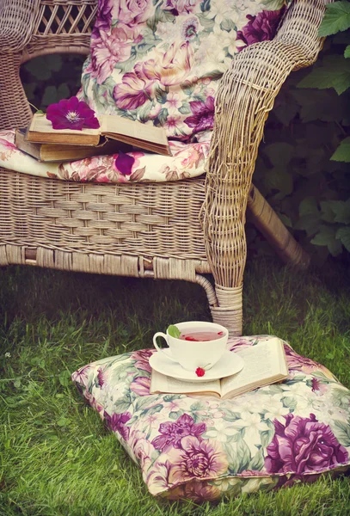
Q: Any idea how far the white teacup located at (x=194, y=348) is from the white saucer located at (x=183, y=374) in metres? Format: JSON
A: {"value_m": 0.05}
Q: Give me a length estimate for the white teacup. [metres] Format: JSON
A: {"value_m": 0.12}
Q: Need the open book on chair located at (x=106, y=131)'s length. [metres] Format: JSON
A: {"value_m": 0.25}
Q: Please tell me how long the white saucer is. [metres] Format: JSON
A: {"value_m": 0.15}
